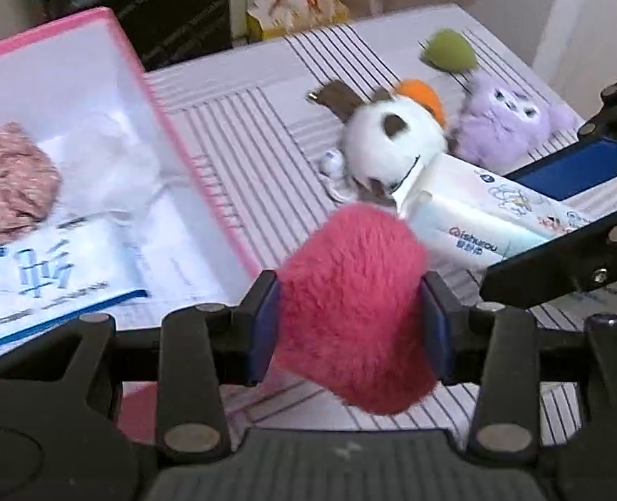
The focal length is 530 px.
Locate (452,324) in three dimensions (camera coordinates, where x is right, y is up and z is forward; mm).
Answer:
(32, -17, 116)

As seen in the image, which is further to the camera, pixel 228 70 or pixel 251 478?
pixel 228 70

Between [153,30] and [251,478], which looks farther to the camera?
[153,30]

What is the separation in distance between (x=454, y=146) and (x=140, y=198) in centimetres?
24.3

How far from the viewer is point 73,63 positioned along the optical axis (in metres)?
0.360

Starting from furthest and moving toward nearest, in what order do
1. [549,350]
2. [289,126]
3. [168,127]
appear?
[289,126] > [168,127] > [549,350]

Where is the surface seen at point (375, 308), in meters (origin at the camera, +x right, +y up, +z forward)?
(0.017, -0.016, 0.139)

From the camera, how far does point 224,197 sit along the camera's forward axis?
1.285 feet

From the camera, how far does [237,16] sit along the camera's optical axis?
4.053 feet

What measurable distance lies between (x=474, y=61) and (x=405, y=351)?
408 mm

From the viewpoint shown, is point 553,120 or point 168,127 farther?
point 553,120

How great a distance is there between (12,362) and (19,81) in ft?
1.141

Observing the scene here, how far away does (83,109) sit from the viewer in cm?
39.2

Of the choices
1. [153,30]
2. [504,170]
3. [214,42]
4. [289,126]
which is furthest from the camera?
[214,42]

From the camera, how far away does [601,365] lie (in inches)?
3.00

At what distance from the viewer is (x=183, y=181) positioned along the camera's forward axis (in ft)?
0.970

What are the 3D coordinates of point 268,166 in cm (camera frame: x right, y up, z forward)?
(-3.1, 6.5, 40.9)

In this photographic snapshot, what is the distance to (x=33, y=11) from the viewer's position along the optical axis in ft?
2.952

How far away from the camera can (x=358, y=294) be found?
0.140 metres

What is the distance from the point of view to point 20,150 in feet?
1.155

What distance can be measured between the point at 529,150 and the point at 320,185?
0.179 metres

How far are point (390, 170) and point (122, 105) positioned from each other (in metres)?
0.220

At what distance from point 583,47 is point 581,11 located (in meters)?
0.116
